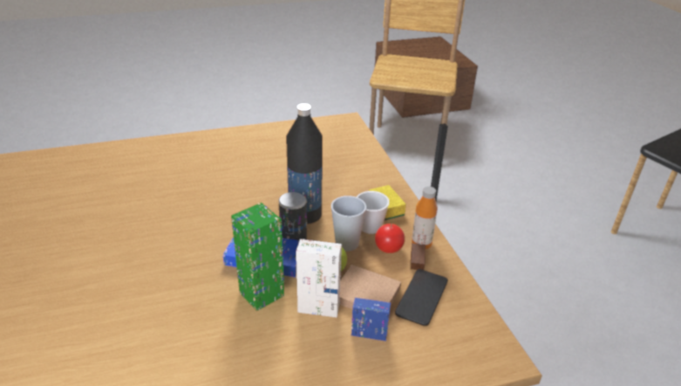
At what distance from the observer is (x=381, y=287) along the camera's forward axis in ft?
4.053

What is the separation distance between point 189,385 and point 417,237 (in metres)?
0.618

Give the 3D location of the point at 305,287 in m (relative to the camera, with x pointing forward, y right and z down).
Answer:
(1.154, -0.072, 0.194)

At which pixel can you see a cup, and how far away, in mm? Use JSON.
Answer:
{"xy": [348, 224], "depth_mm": 1308}

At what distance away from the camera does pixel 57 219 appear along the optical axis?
143.6 centimetres

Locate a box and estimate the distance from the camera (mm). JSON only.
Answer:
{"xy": [366, 286], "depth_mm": 1236}

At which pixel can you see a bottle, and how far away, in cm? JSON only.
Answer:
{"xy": [425, 218], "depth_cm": 132.5}

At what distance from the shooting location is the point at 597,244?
258.8 centimetres

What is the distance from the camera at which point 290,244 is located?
1332 millimetres

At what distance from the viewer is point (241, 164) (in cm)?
167.1

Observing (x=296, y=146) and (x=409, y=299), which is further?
(x=296, y=146)

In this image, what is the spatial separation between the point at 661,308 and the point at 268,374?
6.144 feet

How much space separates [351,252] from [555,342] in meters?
1.162

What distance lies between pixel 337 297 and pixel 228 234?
38.0cm

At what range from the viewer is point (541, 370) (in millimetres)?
2007

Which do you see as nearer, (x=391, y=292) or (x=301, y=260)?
(x=301, y=260)

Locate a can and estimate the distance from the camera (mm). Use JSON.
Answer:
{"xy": [293, 216], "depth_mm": 1314}

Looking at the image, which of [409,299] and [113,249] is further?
[113,249]

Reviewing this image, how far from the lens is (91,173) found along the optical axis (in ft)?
5.291

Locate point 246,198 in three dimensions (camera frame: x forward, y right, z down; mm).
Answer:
(1532, -256, 16)

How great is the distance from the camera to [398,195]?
59.04 inches
